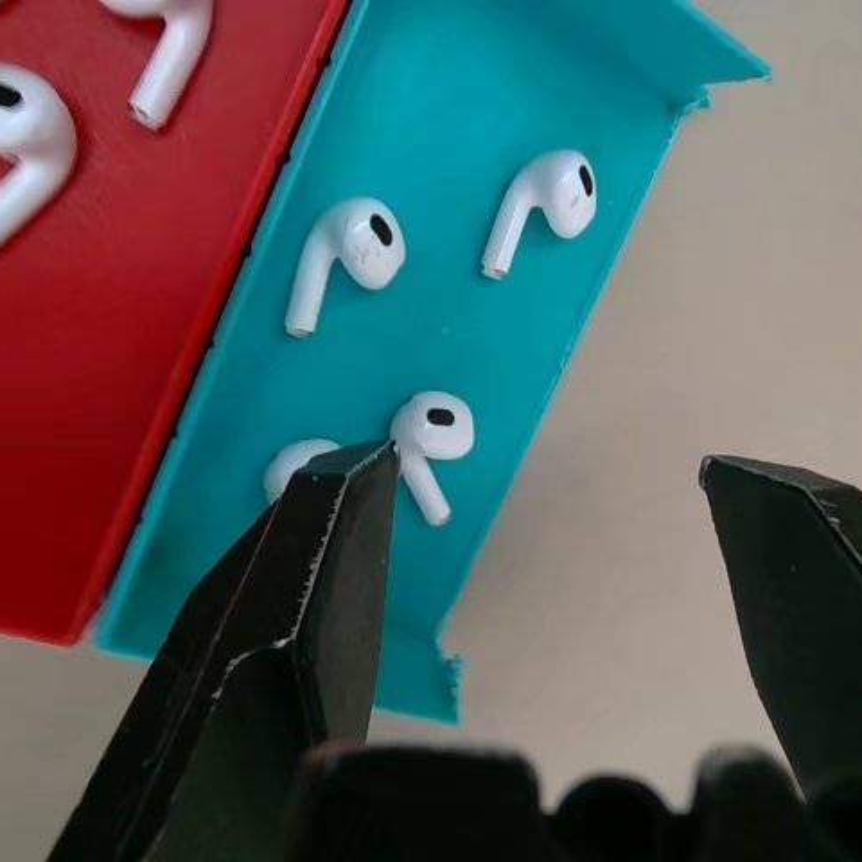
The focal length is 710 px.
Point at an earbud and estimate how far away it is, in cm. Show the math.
Position in the image: (4, 112)
Edges: (3, 64), (20, 227)
Apparent size = sqrt((20 - 3)^2 + (227 - 64)^2) = 164 px
Real size ≈ 2.6 cm
Distance = focal length * real size / apparent size = 710 * 2.6 / 164 = 11.3 cm
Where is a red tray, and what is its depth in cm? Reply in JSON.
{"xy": [76, 331], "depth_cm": 13.0}
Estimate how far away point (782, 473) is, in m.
0.089
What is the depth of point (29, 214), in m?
0.124
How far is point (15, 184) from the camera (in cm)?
12.1
